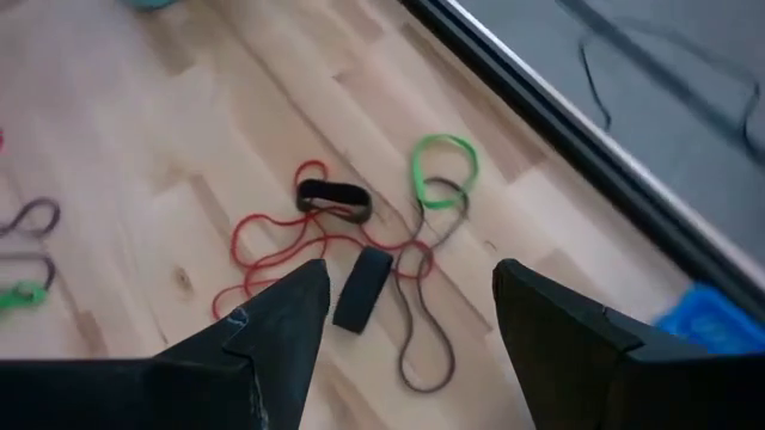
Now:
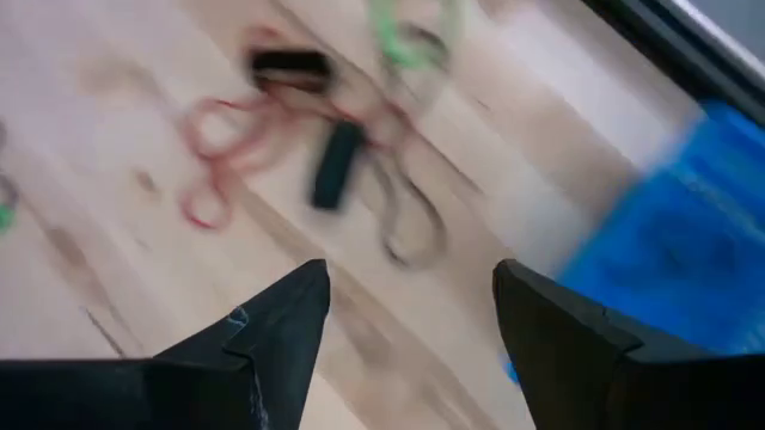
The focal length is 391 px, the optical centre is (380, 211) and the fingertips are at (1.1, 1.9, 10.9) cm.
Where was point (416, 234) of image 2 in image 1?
[430, 365]
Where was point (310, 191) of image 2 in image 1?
[333, 307]
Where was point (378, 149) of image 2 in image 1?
[400, 277]
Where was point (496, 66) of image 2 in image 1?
[506, 215]
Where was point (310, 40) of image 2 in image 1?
[356, 179]
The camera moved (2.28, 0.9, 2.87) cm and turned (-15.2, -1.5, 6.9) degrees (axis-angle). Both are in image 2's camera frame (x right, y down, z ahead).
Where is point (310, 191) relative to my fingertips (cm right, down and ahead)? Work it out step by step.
In image 1: (333, 307)
Lens distortion: small
Corrected for the turn = (333, 307) rotated by (15.2, 1.5, -6.9) degrees = (350, 206)
Disparity in x = 350 - 310 = 40 px
Pixels from centre = 350 - 380 = -30 px
Depth = (focal length * move right - pixels from centre * move ahead) / disparity = (391 * 2.28 - (-30) * 2.87) / 40 = (891.48 - (-86.1)) / 40 = 977.58 / 40 = 24.4 cm
Right of the camera = (x - centre x) * depth / focal length = (310 - 380) * 24.4 / 391 = -4.4 cm
Down from the camera = (y - centre y) * depth / focal length = (191 - 211) * 24.4 / 391 = -1.2 cm
Offset = (right, down, depth) - fingertips = (-4.4, -1.2, 24.4) - (1.1, 1.9, 10.9) = (-5.5, -3.1, 13.5) cm
Is that point where the fingertips would close? no
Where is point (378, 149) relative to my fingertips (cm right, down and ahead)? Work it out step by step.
In image 1: (400, 277)
Lens distortion: small
Corrected for the turn = (400, 277) rotated by (15.2, 1.5, -6.9) degrees = (412, 169)
Disparity in x = 412 - 378 = 34 px
Pixels from centre = 412 - 380 = 32 px
Depth = (focal length * move right - pixels from centre * move ahead) / disparity = (391 * 2.28 - 32 * 2.87) / 34 = (891.48 - 91.84) / 34 = 799.64 / 34 = 23.5 cm
Right of the camera = (x - centre x) * depth / focal length = (378 - 380) * 23.5 / 391 = -0.1 cm
Down from the camera = (y - centre y) * depth / focal length = (149 - 211) * 23.5 / 391 = -3.7 cm
Offset = (right, down, depth) - fingertips = (-0.1, -3.7, 23.5) - (1.1, 1.9, 10.9) = (-1.2, -5.6, 12.6) cm
Is that point where the fingertips would close? no
